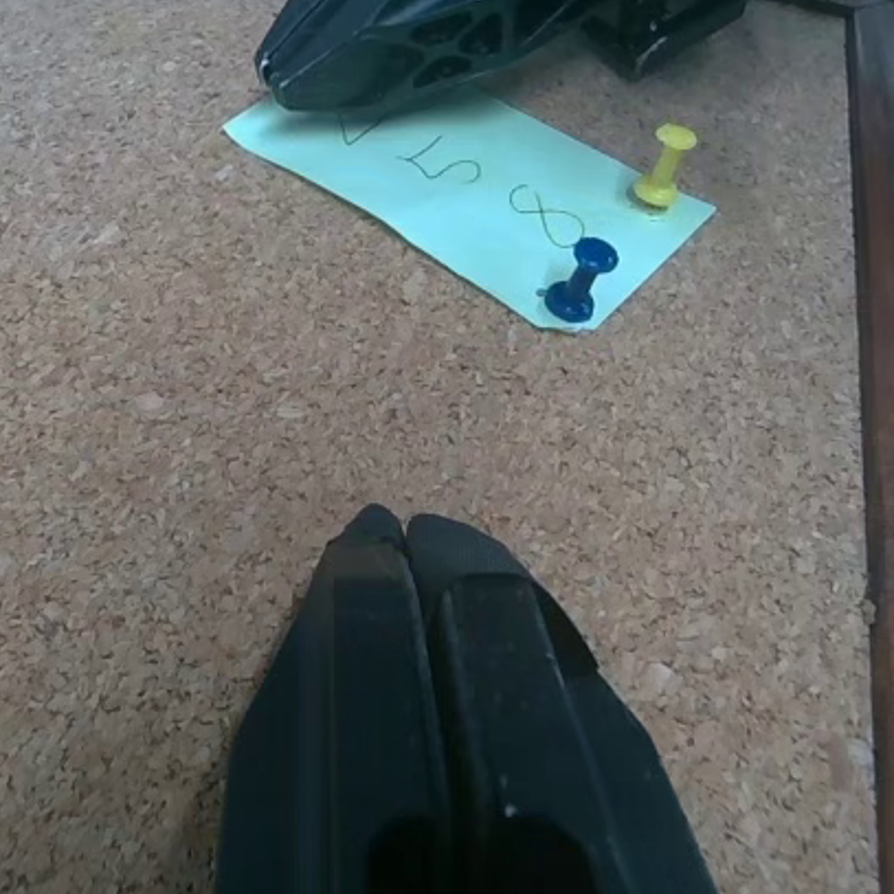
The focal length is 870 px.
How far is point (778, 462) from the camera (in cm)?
12.2
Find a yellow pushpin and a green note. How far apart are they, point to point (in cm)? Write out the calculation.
Yellow pushpin: pixel (664, 165), depth ≈ 14.8 cm
Green note: pixel (475, 183), depth ≈ 15.4 cm
Difference in the image plane ≈ 3.2 cm
Depth difference = 15.4 − 14.8 = 0.6 cm
Total distance = √(difference in the image plane² + depth difference²) = √(3.2² + 0.6²) = 3.3 cm
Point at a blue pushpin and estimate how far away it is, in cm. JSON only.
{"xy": [580, 284], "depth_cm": 13.1}
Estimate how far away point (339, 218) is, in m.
0.145
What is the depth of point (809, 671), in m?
0.103
